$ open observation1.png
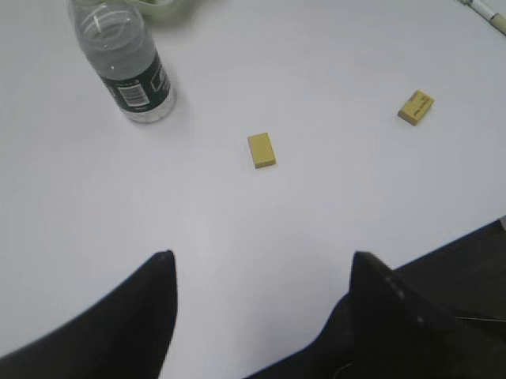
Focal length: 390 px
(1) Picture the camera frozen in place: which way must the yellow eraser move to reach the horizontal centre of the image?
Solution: left
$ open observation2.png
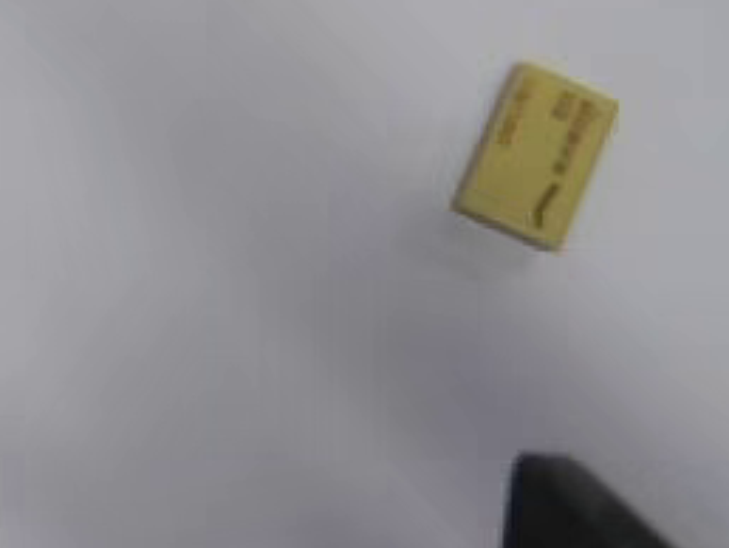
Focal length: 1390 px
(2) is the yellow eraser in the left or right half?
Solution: right
